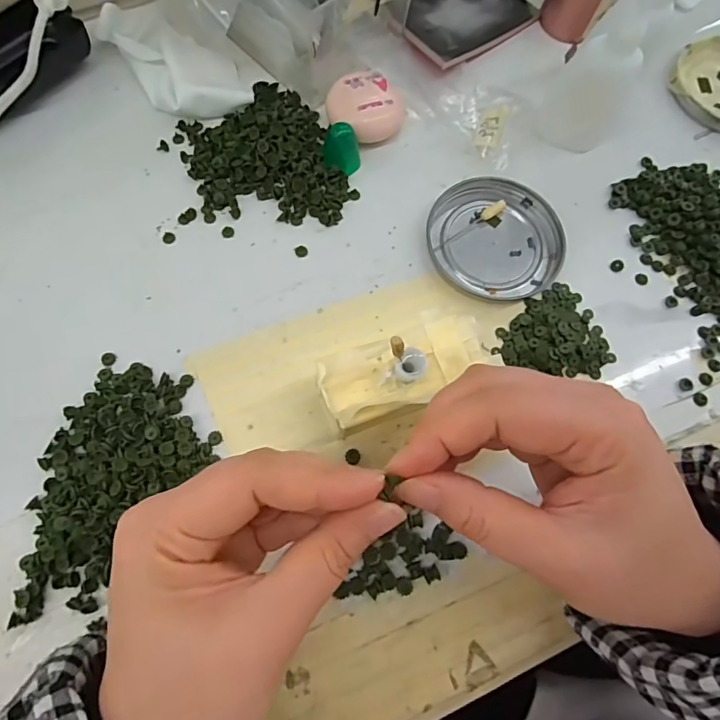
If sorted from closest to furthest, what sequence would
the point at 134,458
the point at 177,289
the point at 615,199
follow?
the point at 134,458
the point at 177,289
the point at 615,199

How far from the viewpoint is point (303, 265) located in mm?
290

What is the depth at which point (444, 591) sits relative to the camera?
250 millimetres

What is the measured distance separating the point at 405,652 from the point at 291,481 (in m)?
0.129

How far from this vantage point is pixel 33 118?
0.302 metres

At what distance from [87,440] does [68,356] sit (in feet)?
0.164

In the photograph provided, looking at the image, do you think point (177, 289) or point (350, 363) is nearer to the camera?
point (350, 363)

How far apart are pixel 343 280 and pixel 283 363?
0.060 metres

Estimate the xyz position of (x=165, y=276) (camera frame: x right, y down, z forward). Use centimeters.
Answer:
(-11.2, -4.8, 28.2)

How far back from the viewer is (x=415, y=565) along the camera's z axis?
248mm

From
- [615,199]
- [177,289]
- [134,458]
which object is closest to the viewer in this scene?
[134,458]

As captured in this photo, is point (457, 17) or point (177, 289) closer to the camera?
point (177, 289)

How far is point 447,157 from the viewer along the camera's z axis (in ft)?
1.030

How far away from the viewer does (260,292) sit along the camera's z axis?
0.930 feet

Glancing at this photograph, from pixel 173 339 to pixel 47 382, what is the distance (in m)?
0.067

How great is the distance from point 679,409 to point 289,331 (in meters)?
0.217

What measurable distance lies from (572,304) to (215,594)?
23.9 cm

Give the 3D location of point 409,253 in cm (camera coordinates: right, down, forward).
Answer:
(2.8, -6.3, 29.6)

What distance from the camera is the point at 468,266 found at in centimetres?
29.5

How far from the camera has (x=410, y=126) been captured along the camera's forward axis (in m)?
0.319

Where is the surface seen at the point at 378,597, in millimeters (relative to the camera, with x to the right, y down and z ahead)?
(8, 110, 246)

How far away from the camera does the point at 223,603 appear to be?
158 mm

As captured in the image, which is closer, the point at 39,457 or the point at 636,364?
the point at 39,457
